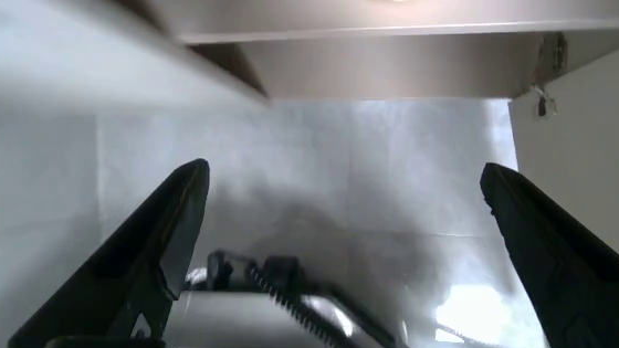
- What is the distance between the camera and the spot at pixel <311, 345>? (in m) Round it. Format: JSON
- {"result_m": 0.50}
- Can you tell me which is farther away, the spot at pixel <565, 175> or the spot at pixel <488, 265>? Format: JSON
- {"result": "spot at pixel <488, 265>"}
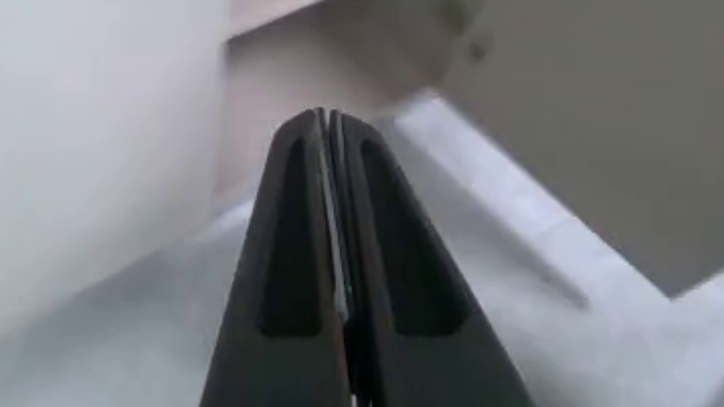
- What is the distance between the camera and the spot at pixel <551, 3>? (in m) Round it. Format: JSON
- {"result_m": 0.76}
